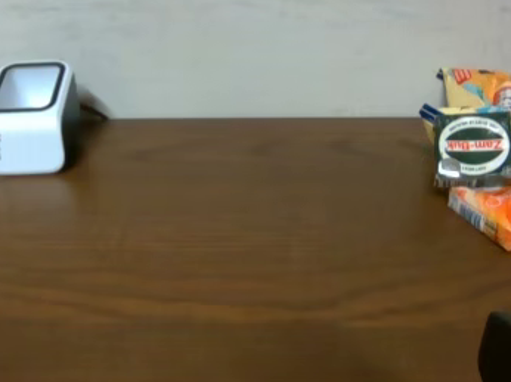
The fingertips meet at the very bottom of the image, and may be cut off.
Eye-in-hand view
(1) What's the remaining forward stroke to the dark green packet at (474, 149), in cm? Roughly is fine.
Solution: Around 32 cm forward.
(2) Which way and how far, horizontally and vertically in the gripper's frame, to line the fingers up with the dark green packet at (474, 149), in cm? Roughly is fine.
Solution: You'd move 21 cm right and 7 cm down.
